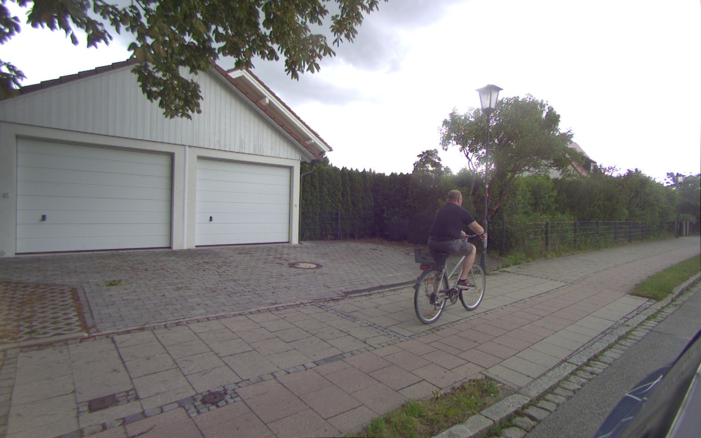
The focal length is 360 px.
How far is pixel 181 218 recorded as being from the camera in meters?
8.92

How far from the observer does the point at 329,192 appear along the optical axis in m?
13.7

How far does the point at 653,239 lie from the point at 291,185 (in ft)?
66.4

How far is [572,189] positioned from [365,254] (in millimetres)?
10893

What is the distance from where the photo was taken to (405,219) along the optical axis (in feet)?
46.3

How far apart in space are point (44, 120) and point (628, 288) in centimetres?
1205

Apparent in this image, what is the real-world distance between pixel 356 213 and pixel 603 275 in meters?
8.40

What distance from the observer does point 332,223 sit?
13.6 meters

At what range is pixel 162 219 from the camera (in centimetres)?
880

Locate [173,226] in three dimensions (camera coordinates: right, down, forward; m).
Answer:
(-4.18, 0.26, 8.81)

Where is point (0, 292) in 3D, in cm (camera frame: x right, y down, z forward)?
(-457, 99, 479)

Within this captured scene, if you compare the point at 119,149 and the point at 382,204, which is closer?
the point at 119,149

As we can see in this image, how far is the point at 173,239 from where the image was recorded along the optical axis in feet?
28.9

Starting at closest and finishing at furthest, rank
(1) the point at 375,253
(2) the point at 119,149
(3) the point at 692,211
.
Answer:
(2) the point at 119,149 < (1) the point at 375,253 < (3) the point at 692,211

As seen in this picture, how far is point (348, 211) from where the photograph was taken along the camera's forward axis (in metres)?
14.2

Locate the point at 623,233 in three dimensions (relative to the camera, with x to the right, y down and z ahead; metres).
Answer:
(12.72, 0.82, 16.63)

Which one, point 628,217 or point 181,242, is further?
point 628,217

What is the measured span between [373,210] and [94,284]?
11059mm

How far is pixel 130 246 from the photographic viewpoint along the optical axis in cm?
840

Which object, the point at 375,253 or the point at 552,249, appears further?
the point at 552,249

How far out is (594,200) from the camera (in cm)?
1531

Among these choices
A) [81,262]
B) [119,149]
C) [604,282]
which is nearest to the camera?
[81,262]

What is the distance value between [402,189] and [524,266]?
240 inches
